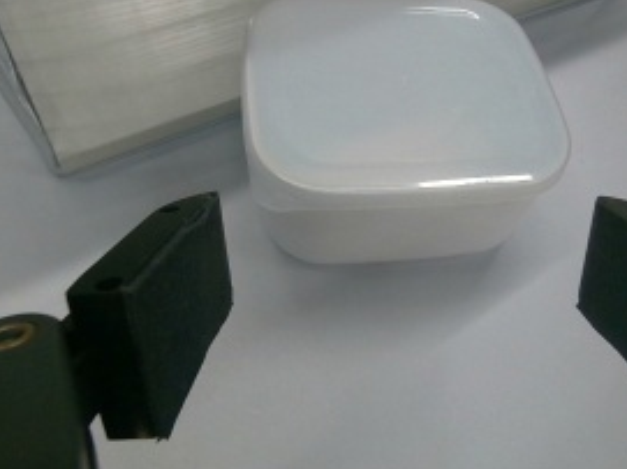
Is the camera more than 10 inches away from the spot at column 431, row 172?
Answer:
no
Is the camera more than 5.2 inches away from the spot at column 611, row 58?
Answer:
yes
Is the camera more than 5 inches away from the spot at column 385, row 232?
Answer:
yes
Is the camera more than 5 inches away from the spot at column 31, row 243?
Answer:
yes
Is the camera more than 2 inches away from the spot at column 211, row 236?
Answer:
yes
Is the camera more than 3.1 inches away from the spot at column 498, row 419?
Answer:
yes
